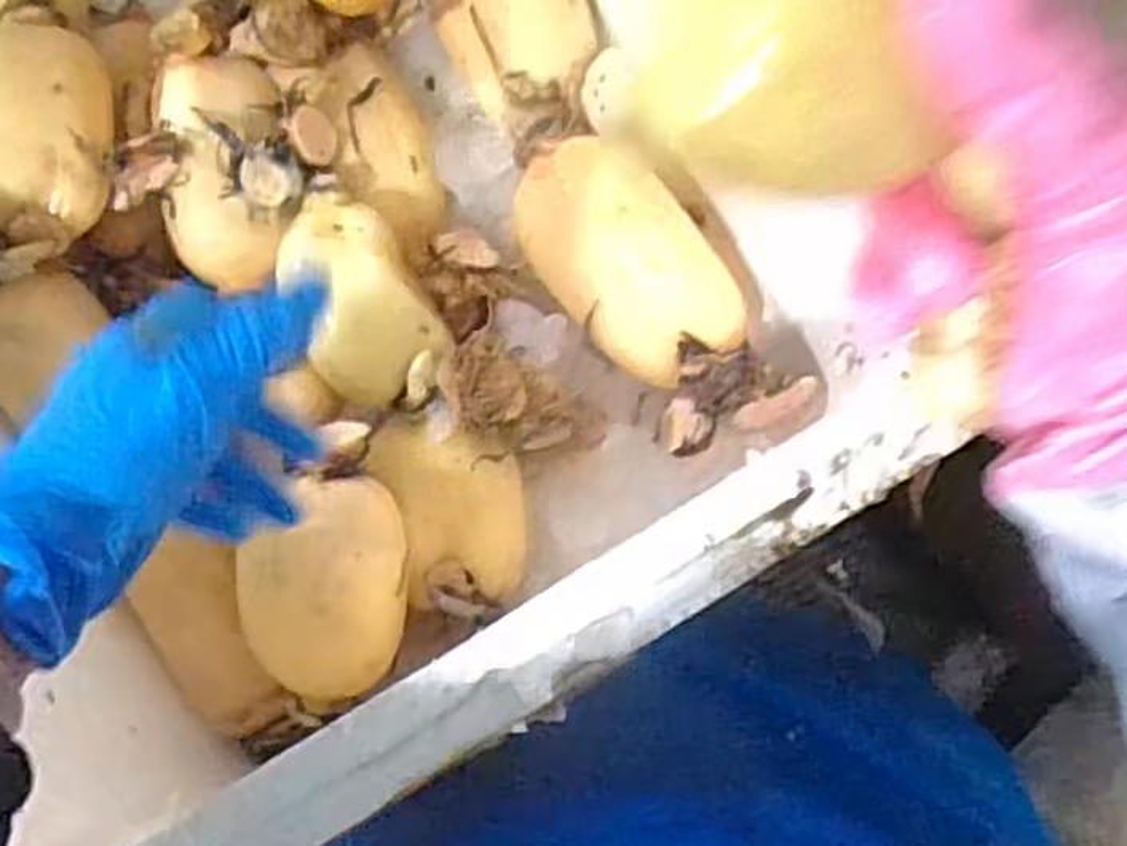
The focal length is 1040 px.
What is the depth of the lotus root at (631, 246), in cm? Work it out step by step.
Opposite edges: (562, 138), (724, 351)
Real span ≈ 13.8 cm
Span in pixels = √((724 - 562)² + (351 - 138)²) = 268 px
Depth = focal length × real span / span in pixels = 1040 × 13.8 / 268 = 53.6 cm
